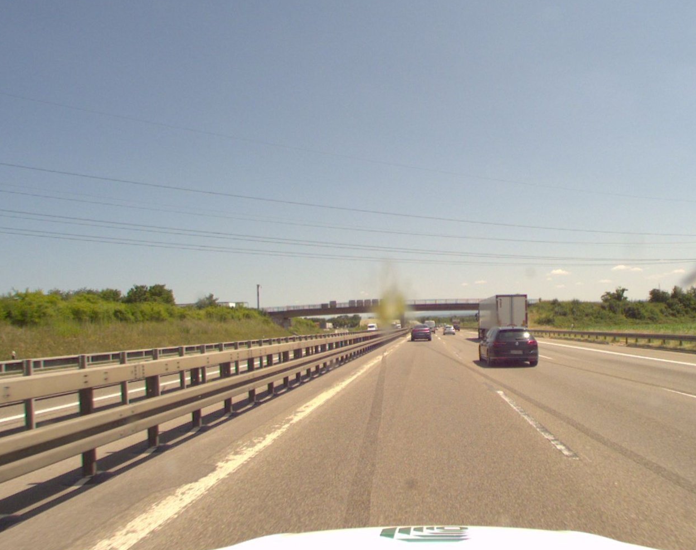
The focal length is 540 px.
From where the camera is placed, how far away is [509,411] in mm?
8804

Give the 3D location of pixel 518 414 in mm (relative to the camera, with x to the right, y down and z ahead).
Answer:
(2825, 2252, 8444)

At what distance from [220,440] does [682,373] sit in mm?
12905

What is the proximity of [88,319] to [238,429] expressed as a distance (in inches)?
2030

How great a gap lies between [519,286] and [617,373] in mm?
28902

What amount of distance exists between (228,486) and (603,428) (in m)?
5.09

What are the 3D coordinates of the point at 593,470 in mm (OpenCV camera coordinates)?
(2481, 1935, 5044)

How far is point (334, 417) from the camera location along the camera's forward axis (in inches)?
350

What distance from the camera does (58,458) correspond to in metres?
4.75

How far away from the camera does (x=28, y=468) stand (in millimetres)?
4379

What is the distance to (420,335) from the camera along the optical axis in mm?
49921

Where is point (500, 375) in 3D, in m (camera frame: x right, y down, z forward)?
(4.51, 2.90, 15.20)

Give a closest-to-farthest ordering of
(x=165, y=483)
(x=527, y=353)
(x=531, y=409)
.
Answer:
(x=165, y=483) → (x=531, y=409) → (x=527, y=353)

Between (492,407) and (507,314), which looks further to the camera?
(507,314)

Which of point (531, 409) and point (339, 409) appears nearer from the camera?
point (531, 409)

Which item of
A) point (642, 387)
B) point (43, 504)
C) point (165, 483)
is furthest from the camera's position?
point (642, 387)

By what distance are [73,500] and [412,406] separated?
5922 mm

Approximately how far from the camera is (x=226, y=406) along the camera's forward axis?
9.84m

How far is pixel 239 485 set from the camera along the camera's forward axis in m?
5.26

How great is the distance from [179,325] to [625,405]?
2603 inches

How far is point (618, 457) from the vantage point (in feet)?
18.1

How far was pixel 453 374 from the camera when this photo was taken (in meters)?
15.8

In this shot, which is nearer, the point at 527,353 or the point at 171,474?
the point at 171,474
